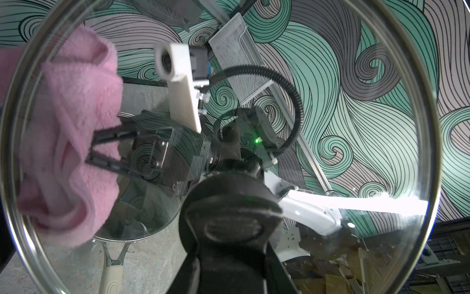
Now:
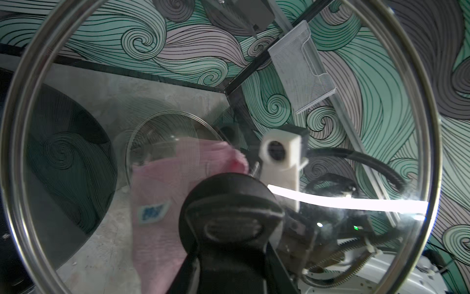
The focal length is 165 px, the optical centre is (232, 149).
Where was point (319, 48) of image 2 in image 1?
[256, 40]
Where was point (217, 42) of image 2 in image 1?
[151, 32]
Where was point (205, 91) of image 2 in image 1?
[147, 86]
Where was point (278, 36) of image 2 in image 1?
[217, 28]
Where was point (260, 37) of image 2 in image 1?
[198, 28]
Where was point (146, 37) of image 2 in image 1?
hidden
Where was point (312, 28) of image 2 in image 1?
[249, 20]
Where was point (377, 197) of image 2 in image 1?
[314, 171]
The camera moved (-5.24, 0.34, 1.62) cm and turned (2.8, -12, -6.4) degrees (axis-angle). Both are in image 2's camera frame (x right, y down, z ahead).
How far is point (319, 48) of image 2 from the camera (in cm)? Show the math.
Match in image 1: (256, 40)
Lens distortion: small, but non-square pixels can throw off triangulation
Depth ≈ 63.1 cm
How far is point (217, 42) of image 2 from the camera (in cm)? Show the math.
Match in image 1: (151, 32)
Lens distortion: small, but non-square pixels can throw off triangulation
Depth ≈ 58.7 cm
